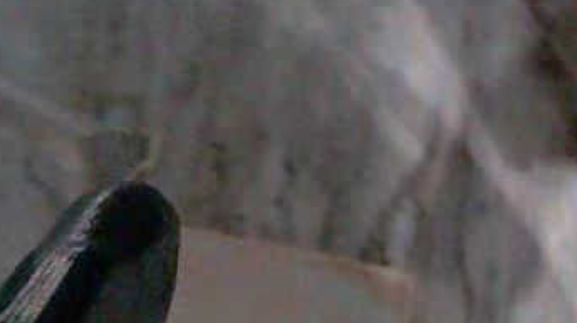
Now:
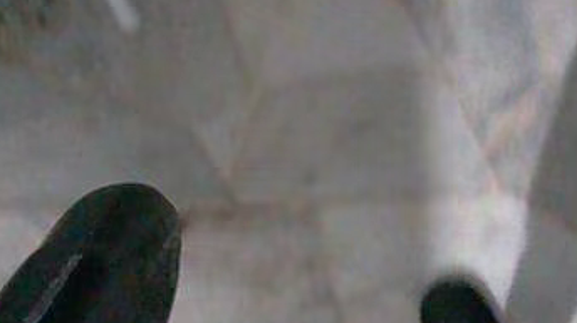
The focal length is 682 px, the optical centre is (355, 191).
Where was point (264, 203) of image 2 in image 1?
out of view
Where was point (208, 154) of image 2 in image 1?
out of view
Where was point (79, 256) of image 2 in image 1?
on the gripper
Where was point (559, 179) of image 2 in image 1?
out of view
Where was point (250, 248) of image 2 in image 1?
out of view
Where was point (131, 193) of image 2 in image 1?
on the gripper
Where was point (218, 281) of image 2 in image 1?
out of view
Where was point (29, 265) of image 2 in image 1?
on the gripper
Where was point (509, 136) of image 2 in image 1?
out of view
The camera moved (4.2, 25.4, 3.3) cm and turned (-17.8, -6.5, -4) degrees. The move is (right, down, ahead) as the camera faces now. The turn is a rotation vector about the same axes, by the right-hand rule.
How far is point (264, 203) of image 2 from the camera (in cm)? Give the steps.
Match in image 1: out of view, so can't triangulate
Estimated depth ≈ 66.2 cm
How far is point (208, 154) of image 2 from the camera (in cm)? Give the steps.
Match in image 1: out of view, so can't triangulate
Estimated depth ≈ 66.9 cm
